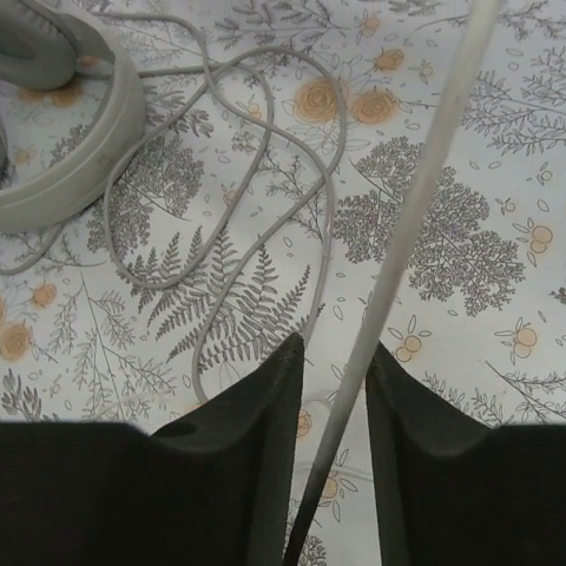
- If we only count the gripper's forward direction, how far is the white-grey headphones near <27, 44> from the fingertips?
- 28.5 centimetres
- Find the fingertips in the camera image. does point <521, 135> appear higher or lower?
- higher
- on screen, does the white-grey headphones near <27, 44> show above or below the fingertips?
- above
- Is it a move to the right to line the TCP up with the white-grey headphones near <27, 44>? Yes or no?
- no
